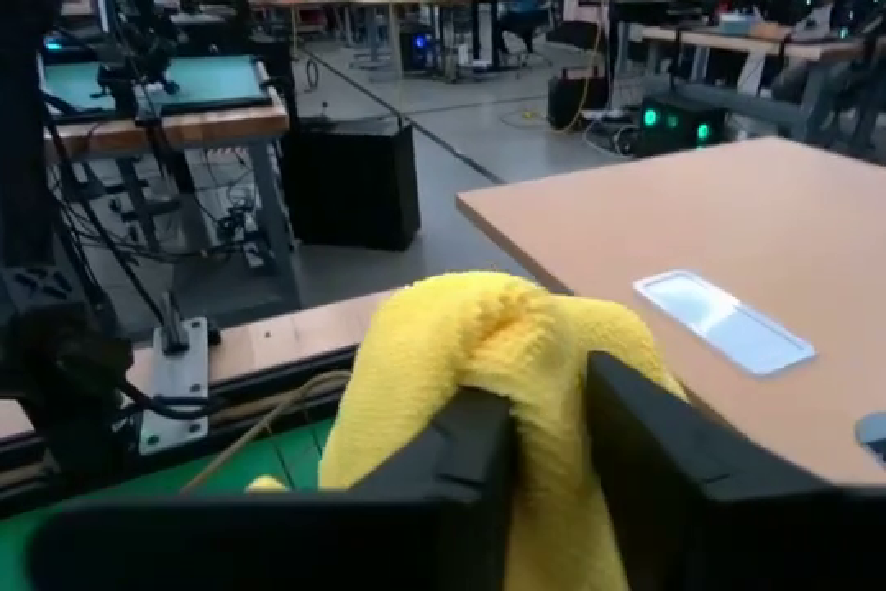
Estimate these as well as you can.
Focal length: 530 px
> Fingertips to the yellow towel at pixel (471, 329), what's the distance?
1.0 in
